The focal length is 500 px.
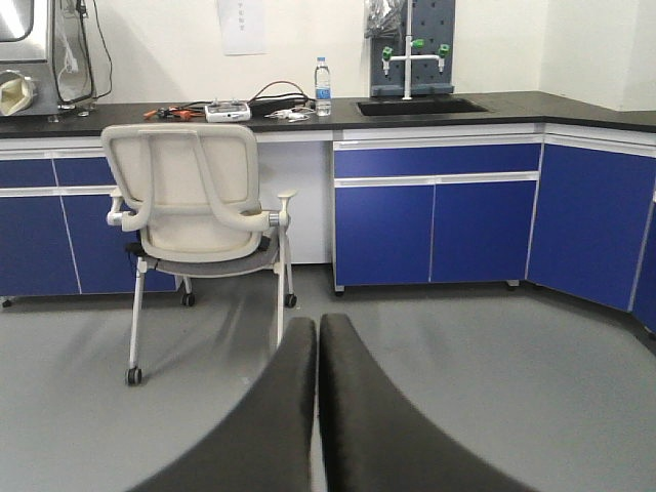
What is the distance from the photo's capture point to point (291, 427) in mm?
72

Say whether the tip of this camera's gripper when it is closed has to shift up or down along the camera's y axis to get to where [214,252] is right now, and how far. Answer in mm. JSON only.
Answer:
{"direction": "down", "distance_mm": 60}

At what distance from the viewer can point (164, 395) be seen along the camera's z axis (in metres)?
1.627

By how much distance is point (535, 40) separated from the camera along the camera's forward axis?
2466 millimetres

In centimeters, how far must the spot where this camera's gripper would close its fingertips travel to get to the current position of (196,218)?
143.1

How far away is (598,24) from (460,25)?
0.622 m

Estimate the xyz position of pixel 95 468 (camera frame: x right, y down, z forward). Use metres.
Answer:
(-0.586, 0.656, 1.357)

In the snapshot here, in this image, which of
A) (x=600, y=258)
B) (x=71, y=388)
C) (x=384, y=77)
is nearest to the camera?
(x=71, y=388)

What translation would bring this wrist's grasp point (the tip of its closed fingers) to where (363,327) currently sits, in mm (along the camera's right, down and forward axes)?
(184, 374, 1834)

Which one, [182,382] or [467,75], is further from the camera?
[467,75]

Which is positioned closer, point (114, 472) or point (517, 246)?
point (114, 472)

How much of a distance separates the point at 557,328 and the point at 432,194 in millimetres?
683

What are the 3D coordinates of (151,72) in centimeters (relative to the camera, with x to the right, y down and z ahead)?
(-80.4, -73.9, 248.6)

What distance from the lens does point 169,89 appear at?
251.8cm

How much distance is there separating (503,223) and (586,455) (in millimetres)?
916

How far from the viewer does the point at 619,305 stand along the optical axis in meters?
1.875

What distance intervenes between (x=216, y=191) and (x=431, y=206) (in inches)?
36.62

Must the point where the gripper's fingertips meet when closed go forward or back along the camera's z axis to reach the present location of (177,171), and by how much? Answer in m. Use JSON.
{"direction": "forward", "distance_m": 1.298}

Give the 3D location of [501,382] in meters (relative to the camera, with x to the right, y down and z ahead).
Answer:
(0.598, 0.514, 1.633)

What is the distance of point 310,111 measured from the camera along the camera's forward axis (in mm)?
2039

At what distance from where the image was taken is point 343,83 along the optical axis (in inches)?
98.99

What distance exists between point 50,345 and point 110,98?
1.247m

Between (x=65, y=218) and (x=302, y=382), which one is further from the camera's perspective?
(x=65, y=218)

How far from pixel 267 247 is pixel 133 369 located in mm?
600

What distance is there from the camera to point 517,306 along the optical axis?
2065mm

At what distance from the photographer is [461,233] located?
2043 mm

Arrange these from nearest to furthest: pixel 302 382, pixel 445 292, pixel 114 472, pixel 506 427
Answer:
1. pixel 302 382
2. pixel 114 472
3. pixel 506 427
4. pixel 445 292
